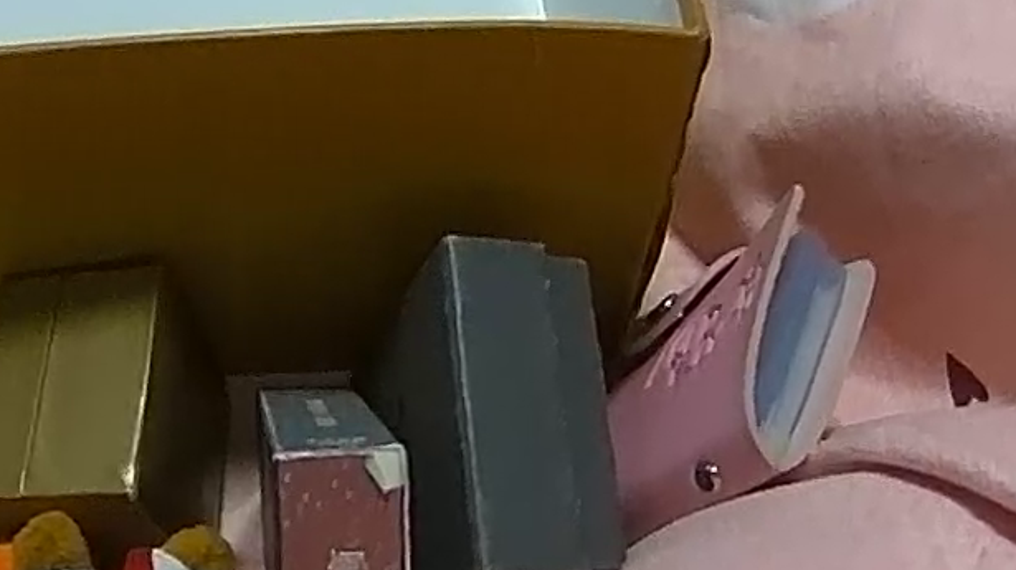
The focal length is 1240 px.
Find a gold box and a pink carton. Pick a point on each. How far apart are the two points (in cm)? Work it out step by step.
Gold box: pixel (80, 402), depth ≈ 26.6 cm
Pink carton: pixel (336, 567), depth ≈ 22.6 cm
Difference in the image plane ≈ 6.4 cm
Depth difference = 26.6 − 22.6 = 4.0 cm
Total distance = √(difference in the image plane² + depth difference²) = √(6.4² + 4.0²) = 7.5 cm
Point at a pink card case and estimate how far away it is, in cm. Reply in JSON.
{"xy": [740, 352], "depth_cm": 24.0}
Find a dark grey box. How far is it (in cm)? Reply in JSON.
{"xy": [509, 418], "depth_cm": 24.8}
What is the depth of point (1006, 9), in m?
0.266
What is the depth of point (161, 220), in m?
0.272
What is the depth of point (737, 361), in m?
0.241
